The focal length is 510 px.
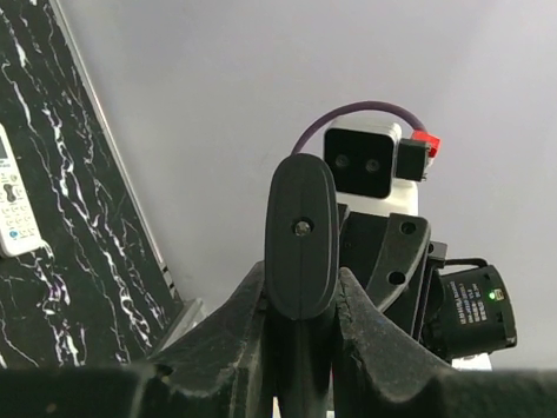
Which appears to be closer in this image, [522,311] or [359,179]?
[359,179]

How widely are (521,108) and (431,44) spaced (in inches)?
6.26

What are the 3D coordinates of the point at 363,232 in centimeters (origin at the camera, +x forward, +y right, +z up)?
(27.1, 4.6, -1.3)

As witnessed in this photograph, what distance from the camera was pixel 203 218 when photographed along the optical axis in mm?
841

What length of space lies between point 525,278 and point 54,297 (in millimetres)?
674

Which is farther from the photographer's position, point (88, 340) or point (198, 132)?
point (198, 132)

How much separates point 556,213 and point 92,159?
678 mm

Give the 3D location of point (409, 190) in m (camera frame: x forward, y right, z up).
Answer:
(0.296, 0.077, 0.011)

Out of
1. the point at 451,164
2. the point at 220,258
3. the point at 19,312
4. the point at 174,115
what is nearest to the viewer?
the point at 19,312

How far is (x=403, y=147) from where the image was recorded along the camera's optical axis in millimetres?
286

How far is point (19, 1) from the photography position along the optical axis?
0.638 m

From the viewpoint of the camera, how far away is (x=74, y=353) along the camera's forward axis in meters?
0.563

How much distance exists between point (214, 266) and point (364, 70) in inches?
15.78

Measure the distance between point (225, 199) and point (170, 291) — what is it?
0.177 meters

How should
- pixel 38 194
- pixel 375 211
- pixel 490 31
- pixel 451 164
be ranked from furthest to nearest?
pixel 451 164, pixel 490 31, pixel 38 194, pixel 375 211

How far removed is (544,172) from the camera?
28.69 inches

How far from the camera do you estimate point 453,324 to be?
1.035 feet

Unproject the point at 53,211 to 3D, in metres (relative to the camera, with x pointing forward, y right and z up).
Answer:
(0.596, -0.255, -0.003)

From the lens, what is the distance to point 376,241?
266 mm

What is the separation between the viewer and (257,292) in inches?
4.58

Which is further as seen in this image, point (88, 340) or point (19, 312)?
point (88, 340)

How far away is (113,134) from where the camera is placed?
819mm

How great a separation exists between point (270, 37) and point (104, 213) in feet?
1.111
